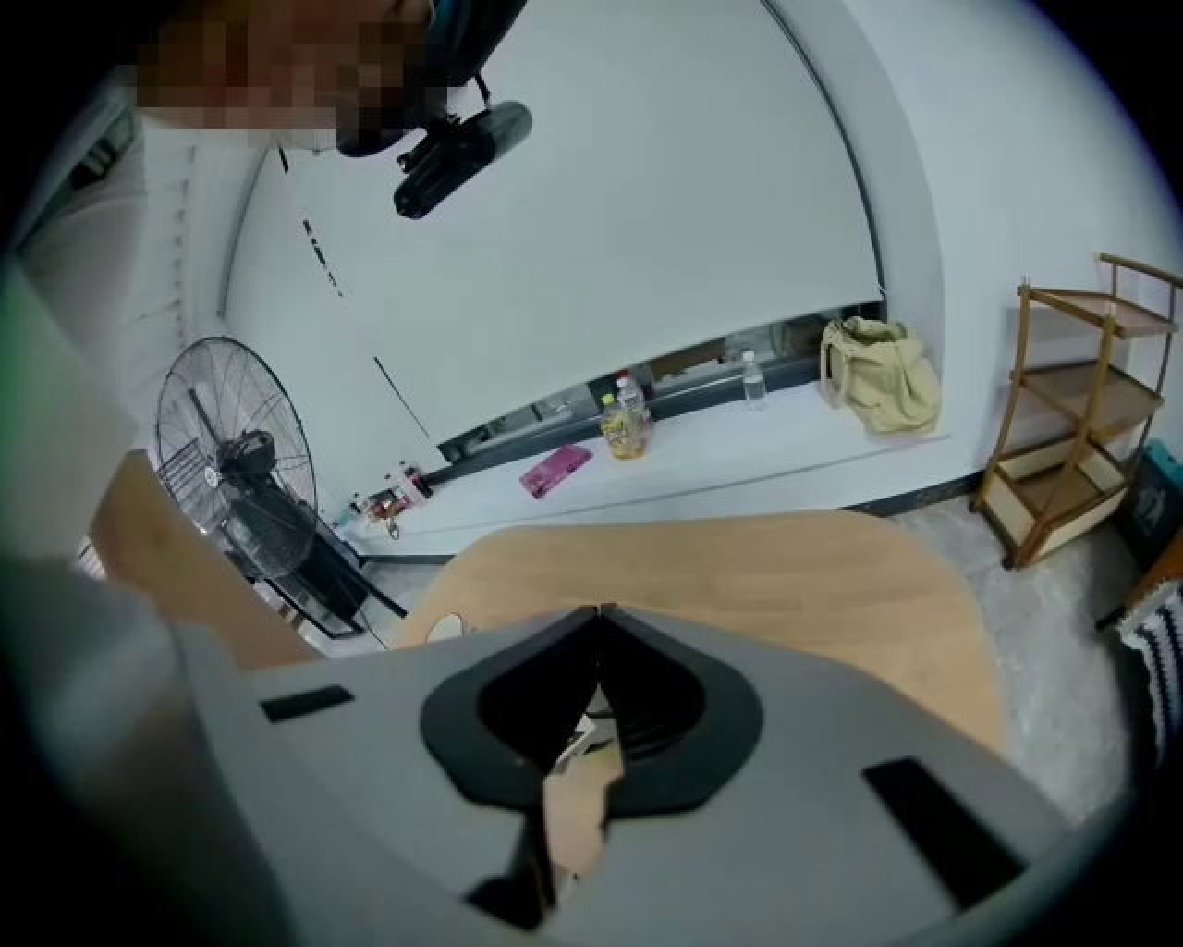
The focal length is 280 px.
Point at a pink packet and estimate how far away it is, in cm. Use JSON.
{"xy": [568, 459], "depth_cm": 96.2}
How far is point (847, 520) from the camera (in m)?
0.322
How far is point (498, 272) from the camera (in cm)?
68.5
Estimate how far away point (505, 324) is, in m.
0.777
